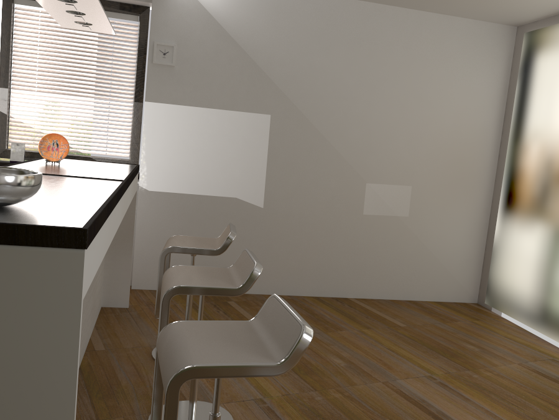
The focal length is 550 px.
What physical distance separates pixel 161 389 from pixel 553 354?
346cm

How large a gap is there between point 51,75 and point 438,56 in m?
3.50

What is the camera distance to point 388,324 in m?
4.61

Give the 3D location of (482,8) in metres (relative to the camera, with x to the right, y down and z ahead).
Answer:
(1.77, -1.76, 4.80)

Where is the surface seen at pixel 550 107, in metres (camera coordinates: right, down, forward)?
(2.33, -0.88, 4.72)

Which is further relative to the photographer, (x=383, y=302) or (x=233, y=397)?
(x=383, y=302)

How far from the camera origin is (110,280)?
4.31 meters

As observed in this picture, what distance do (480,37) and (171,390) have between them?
479 centimetres

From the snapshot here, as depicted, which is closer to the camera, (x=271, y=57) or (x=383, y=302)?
(x=271, y=57)

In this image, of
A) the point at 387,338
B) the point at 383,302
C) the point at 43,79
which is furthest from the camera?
the point at 383,302

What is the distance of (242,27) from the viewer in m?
4.78

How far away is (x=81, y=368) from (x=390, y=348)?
214 cm

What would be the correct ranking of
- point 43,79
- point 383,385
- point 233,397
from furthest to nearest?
point 43,79 → point 383,385 → point 233,397

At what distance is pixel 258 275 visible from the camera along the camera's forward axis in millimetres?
2483

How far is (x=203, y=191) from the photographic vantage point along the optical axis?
16.1 ft

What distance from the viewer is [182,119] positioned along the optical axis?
188 inches

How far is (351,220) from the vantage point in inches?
206

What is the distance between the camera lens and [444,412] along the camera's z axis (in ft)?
10.2

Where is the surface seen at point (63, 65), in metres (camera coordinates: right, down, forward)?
(-1.88, -1.26, 4.81)

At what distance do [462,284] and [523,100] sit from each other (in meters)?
1.88

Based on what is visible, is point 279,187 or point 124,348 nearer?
point 124,348

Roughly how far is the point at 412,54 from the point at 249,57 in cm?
153

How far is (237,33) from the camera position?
477cm
